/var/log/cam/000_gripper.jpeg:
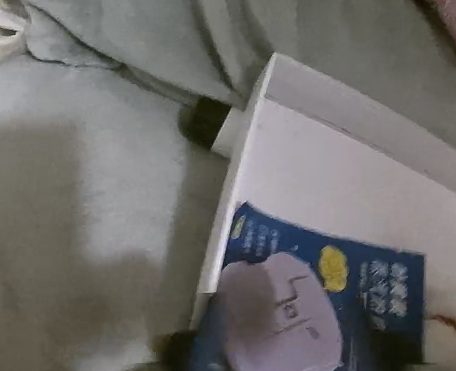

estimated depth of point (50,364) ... 14.4 cm
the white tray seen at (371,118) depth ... 24.2 cm
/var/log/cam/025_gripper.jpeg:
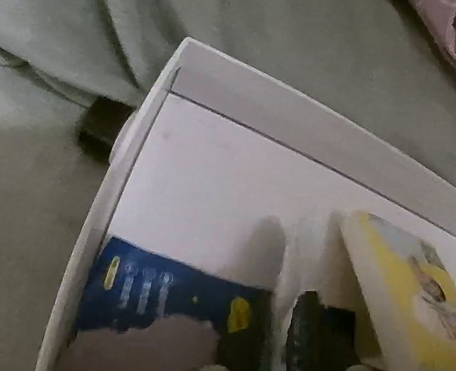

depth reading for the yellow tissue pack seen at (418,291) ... 14.6 cm
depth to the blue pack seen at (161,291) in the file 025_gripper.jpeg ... 14.1 cm
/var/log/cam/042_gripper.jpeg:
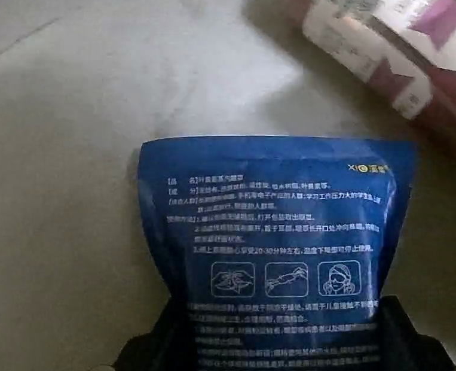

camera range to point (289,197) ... 11.2 cm
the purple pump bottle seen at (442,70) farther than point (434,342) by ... 3.1 cm
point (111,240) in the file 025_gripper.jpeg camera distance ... 14.4 cm
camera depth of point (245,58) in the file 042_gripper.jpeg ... 15.7 cm
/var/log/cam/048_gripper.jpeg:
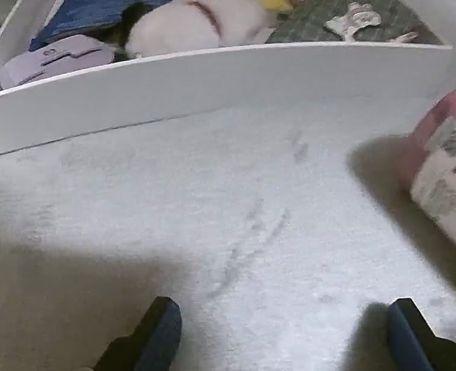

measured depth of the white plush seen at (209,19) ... 17.9 cm
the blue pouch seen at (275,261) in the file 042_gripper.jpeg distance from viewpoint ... 10.5 cm
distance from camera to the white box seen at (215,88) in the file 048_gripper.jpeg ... 17.3 cm
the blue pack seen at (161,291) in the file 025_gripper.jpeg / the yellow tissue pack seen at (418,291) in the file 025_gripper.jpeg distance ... 11.3 cm
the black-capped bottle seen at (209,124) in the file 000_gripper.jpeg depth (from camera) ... 24.0 cm
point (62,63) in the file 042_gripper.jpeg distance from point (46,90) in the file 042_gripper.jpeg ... 1.5 cm
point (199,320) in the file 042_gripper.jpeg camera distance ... 10.3 cm
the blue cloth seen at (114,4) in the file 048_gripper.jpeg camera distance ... 24.3 cm
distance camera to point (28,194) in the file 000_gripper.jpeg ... 18.7 cm
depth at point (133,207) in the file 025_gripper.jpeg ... 15.6 cm
